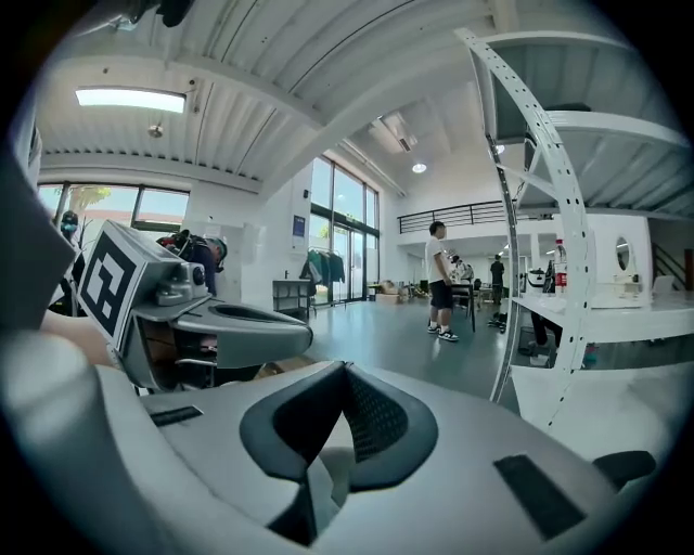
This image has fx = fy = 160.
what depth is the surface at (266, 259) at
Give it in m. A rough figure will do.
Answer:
2.8
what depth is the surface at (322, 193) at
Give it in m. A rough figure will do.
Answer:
4.2
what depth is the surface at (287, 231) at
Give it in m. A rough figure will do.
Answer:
3.2
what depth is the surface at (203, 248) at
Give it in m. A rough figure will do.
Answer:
1.0
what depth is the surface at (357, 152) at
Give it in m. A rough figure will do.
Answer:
4.3
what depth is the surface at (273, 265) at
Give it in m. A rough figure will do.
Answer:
2.9
